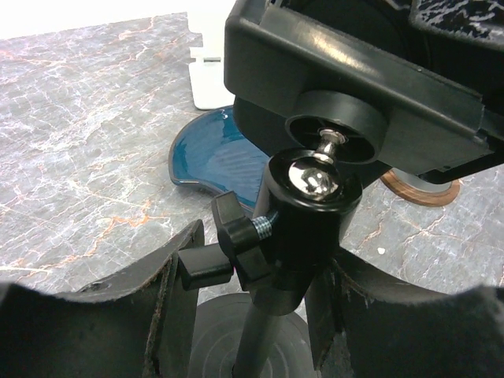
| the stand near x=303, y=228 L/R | Right. |
